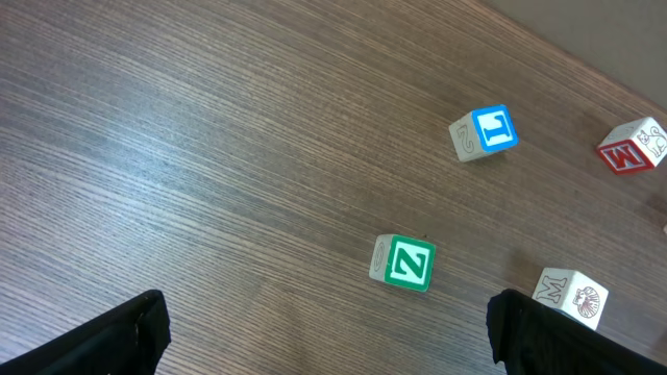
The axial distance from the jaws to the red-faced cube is 18.1 centimeters.
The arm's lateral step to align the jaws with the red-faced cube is 23.6 centimeters to the right.
